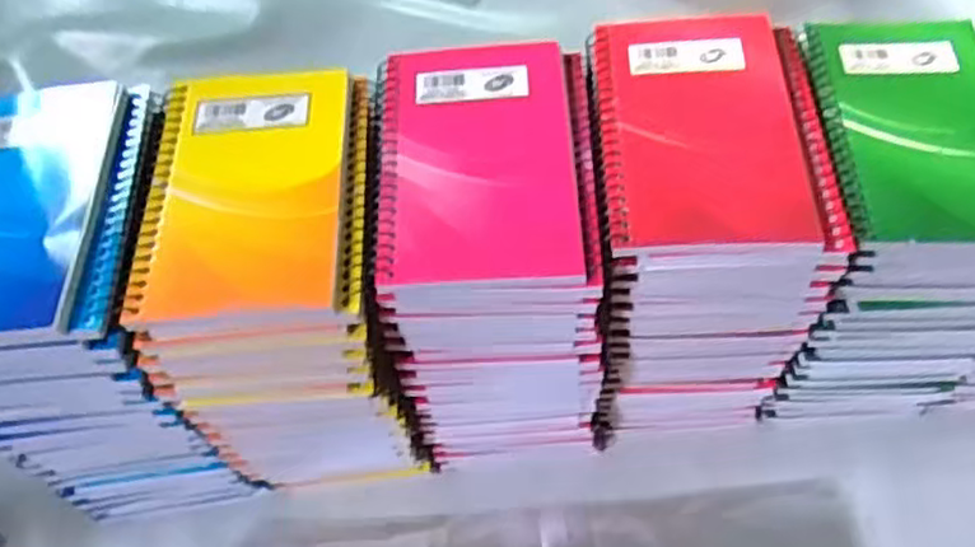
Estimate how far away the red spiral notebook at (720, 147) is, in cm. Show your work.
Edge pixels: (598, 142), (827, 142)
Real span ≈ 9.9 cm
Apparent span = 827 − 598 = 229 px
Focal length ≈ 840 px
Distance = focal length × real span ÷ apparent span = 840 × 9.9 ÷ 229 = 36.3 cm
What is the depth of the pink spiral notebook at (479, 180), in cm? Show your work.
Edge pixels: (479, 45), (479, 282)
Real span ≈ 10.1 cm
Apparent span = 282 − 45 = 237 px
Distance = focal length × real span ÷ apparent span = 840 × 10.1 ÷ 237 = 35.8 cm
